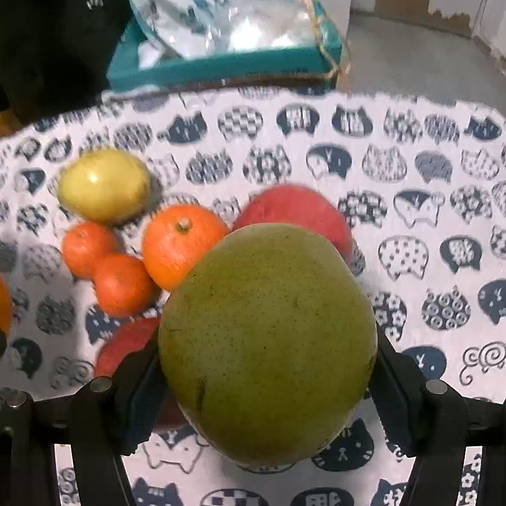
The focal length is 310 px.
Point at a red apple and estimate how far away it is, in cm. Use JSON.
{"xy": [286, 202], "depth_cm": 17.1}
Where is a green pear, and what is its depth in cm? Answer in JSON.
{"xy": [270, 332], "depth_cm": 7.6}
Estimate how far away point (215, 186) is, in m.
0.25
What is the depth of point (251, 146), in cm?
26.3
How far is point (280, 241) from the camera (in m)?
0.10
